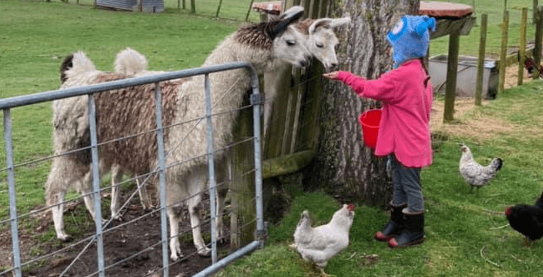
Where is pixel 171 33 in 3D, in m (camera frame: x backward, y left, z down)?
(-22.40, 3.54, -3.72)

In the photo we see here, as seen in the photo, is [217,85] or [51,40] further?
[51,40]

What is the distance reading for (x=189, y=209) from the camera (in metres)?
4.97

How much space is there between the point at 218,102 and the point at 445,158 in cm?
384

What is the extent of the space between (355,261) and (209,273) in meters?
1.03

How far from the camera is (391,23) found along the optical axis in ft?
15.7

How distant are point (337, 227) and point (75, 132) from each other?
2.50 meters

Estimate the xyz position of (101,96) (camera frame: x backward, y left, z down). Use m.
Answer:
(-5.38, 1.44, -0.36)

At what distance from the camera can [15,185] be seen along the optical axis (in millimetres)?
6528

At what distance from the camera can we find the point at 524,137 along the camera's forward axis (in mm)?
8841

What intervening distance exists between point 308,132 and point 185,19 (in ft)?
73.6

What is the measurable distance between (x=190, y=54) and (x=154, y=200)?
10751 mm

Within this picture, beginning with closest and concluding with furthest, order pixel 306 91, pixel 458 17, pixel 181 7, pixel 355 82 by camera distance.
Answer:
pixel 355 82, pixel 306 91, pixel 458 17, pixel 181 7

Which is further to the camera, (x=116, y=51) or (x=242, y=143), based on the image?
(x=116, y=51)

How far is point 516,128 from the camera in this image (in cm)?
940

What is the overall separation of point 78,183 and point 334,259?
2.43m

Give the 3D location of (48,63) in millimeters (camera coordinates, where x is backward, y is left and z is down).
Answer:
(-15292, 5374, -1800)

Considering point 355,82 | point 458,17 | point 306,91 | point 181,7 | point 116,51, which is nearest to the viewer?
point 355,82

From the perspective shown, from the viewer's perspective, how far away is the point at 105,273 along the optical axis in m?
4.63

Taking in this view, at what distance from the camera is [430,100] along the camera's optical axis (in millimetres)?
4566

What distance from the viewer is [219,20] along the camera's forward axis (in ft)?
86.5

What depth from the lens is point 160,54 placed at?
16714 millimetres

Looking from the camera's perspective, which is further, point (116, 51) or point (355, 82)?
point (116, 51)
